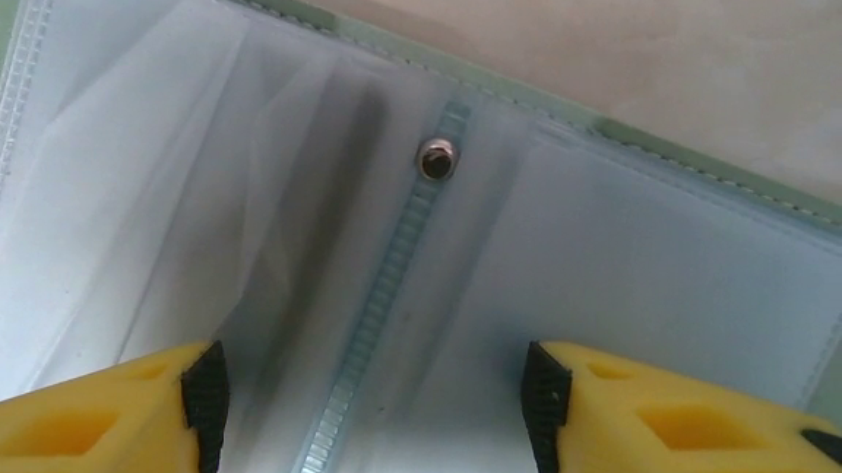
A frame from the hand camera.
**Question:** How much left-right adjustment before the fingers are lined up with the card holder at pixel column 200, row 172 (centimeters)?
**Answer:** 3.1 centimeters left.

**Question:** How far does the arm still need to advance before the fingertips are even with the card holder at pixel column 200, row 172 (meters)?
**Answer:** 0.020 meters.

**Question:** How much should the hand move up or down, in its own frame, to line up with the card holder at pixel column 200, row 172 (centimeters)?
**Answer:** 2.6 centimeters up.

